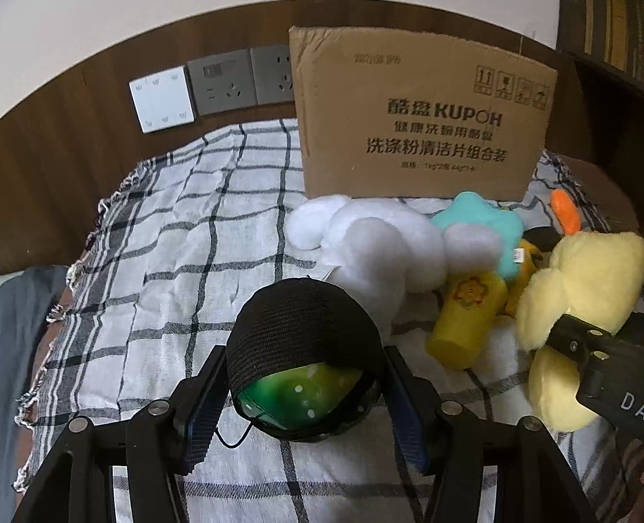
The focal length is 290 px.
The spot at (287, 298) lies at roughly ten centimetres from the camera.
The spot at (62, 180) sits thirty-seven centimetres from the camera.
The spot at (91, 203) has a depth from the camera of forty-two centimetres.
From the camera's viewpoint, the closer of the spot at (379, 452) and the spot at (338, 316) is the spot at (338, 316).
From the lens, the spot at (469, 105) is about nineteen centimetres away.
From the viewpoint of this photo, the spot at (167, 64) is twenty-nine centimetres away.
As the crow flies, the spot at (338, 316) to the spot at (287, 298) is two centimetres.
